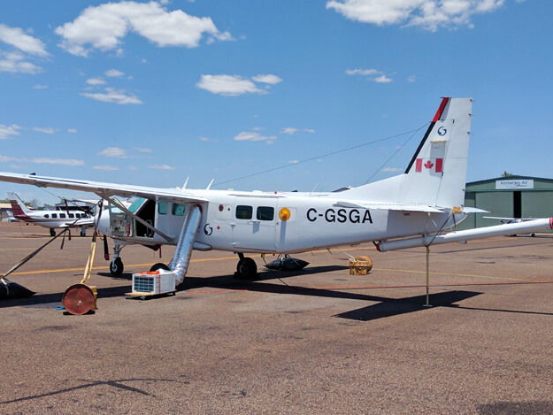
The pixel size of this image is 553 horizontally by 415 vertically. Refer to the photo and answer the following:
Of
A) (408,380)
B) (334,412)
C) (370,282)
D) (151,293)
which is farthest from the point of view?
(370,282)

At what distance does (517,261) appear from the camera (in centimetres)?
2467

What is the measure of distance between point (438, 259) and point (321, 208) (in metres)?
14.0

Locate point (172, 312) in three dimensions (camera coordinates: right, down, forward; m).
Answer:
(-2.22, 2.26, 11.18)

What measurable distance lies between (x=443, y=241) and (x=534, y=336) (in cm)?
382

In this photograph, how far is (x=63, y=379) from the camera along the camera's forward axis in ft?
21.4

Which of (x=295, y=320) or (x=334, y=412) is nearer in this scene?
(x=334, y=412)

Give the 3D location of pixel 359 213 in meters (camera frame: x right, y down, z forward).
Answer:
(2.09, 0.16, 13.07)

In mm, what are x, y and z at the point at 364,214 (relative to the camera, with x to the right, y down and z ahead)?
(2188, 178, 12993)

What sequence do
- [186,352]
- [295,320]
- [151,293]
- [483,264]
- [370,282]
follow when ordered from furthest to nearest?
1. [483,264]
2. [370,282]
3. [151,293]
4. [295,320]
5. [186,352]

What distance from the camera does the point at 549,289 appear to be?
48.9ft

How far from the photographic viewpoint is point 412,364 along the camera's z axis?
23.7 feet

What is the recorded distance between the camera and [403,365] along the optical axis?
23.4 ft

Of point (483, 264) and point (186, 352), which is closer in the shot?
point (186, 352)

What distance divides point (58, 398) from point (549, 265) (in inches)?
882

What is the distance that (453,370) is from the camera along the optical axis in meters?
6.93

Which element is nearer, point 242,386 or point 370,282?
point 242,386

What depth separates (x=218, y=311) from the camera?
11337 millimetres

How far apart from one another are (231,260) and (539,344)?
17.9 m

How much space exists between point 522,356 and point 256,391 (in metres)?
4.18

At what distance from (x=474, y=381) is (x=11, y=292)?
11.0 meters

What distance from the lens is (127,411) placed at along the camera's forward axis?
5464 millimetres

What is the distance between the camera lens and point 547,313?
11.1m
